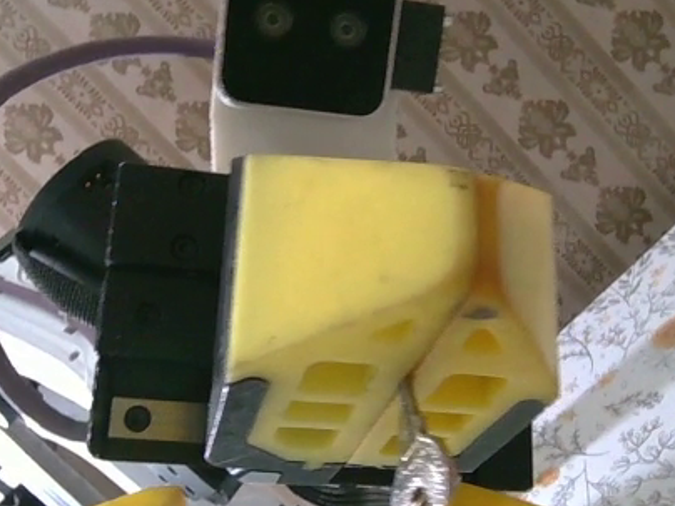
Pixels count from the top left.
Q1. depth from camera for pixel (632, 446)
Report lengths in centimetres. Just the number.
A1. 49.0

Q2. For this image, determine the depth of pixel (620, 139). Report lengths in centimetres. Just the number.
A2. 77.0

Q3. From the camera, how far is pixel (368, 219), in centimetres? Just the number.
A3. 8.1

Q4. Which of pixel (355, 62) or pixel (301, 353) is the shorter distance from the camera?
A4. pixel (301, 353)

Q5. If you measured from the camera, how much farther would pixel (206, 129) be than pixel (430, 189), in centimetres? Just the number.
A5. 65.8

